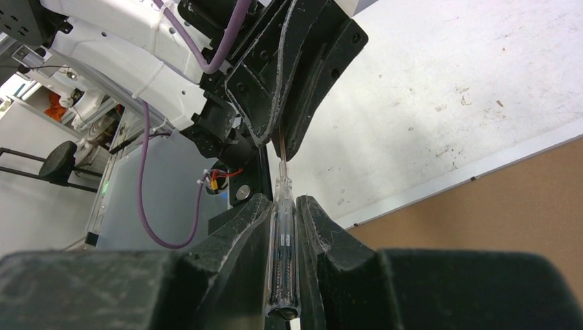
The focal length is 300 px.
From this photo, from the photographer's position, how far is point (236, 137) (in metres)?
0.540

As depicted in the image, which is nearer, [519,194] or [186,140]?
[519,194]

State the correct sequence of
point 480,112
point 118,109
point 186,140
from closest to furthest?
point 480,112 < point 186,140 < point 118,109

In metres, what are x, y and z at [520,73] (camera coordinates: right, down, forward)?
(0.298, -0.117, 0.381)

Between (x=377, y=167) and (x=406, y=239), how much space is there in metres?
0.121

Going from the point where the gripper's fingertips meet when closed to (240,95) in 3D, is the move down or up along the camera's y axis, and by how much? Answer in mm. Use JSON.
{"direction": "up", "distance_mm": 69}

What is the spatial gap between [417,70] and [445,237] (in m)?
0.285

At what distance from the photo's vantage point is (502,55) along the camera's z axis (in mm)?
409

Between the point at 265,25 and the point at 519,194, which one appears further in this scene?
the point at 519,194

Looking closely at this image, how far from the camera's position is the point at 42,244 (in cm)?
203.5

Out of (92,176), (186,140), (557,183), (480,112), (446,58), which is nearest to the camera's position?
(557,183)

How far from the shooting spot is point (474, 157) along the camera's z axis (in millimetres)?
356

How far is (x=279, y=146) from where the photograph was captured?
0.638ft

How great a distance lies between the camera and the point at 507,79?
15.23 inches

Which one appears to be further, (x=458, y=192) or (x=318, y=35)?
(x=458, y=192)

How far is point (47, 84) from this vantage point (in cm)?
117.6

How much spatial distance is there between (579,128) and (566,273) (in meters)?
0.146

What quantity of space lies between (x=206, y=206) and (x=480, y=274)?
0.577 meters

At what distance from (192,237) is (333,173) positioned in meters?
0.289

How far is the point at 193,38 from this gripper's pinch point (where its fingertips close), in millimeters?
240

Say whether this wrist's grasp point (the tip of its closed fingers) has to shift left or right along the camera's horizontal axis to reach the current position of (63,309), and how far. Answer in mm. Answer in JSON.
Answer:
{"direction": "left", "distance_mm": 19}

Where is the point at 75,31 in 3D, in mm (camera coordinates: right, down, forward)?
(-257, -159, 354)

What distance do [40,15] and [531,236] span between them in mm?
546

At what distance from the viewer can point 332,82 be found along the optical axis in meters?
0.219

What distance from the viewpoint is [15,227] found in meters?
1.955

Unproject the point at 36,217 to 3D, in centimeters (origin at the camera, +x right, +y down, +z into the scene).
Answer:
(-176.7, 37.1, 206.1)

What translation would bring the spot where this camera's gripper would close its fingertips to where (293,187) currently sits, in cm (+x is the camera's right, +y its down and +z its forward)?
(1.0, 1.9, 33.5)
